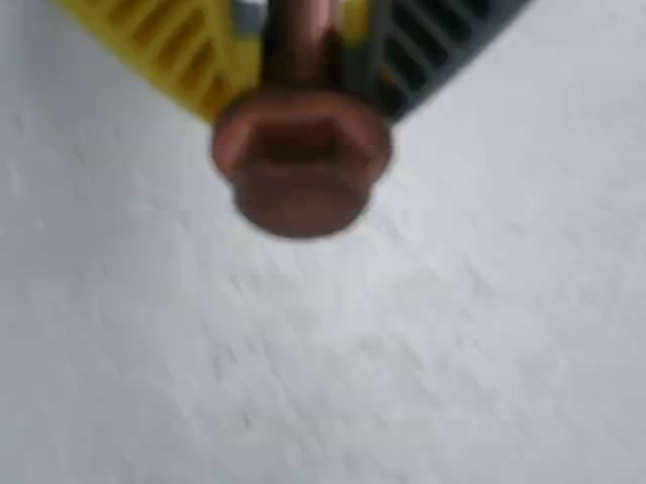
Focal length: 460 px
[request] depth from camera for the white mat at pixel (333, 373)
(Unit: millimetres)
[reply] About 272mm.
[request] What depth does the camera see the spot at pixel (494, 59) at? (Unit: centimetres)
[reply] About 22.3cm.
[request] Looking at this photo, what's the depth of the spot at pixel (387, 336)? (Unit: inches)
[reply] About 10.3in.
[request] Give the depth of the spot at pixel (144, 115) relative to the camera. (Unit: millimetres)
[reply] About 252mm.
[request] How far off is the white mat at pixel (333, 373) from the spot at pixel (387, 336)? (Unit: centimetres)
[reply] About 4.0cm.
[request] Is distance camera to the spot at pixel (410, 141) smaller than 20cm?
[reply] No.
